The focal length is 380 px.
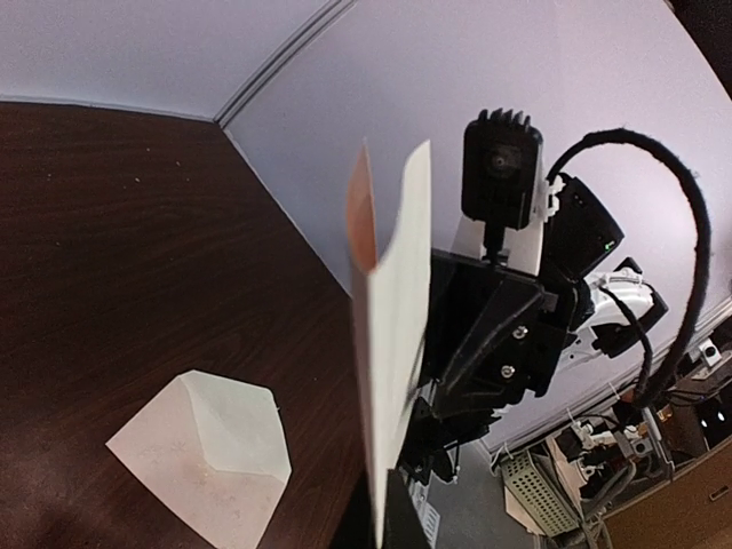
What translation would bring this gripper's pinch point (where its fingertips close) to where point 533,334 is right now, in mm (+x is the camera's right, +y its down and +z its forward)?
(80, -28, 93)

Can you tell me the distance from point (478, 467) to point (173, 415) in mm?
652

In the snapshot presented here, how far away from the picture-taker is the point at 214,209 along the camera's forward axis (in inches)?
22.06

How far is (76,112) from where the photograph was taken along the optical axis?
392mm

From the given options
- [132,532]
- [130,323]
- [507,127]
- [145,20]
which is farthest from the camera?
[145,20]

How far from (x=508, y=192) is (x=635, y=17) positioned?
78.3cm

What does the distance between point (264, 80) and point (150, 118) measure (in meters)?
0.305

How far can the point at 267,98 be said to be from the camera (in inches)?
30.43

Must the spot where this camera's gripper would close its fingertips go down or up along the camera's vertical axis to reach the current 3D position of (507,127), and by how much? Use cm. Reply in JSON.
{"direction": "up", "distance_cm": 12.4}

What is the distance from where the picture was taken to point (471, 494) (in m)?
0.649

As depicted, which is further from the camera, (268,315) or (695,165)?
(695,165)

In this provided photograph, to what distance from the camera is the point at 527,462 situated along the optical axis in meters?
0.766

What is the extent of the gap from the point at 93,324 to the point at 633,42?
0.981 meters

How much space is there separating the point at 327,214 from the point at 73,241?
1.750ft

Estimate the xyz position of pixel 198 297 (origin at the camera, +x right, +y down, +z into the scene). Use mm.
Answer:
(-212, 14, 428)

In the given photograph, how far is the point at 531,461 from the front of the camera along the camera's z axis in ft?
2.489

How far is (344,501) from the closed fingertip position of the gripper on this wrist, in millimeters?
382

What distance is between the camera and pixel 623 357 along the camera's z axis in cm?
71.1

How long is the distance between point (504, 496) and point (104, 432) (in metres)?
0.807

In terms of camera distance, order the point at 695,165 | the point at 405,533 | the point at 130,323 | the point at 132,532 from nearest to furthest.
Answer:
the point at 405,533, the point at 132,532, the point at 130,323, the point at 695,165

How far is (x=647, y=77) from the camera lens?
0.565m

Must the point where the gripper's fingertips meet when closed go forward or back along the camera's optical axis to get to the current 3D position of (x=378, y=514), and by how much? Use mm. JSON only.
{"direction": "back", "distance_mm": 26}

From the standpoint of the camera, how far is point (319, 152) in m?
0.773

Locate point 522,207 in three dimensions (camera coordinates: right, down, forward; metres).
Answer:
(0.071, -0.038, 0.175)

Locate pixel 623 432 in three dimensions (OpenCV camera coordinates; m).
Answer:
(0.594, 0.351, 0.747)

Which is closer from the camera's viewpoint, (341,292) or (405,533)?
(405,533)

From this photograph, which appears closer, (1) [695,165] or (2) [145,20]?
(2) [145,20]
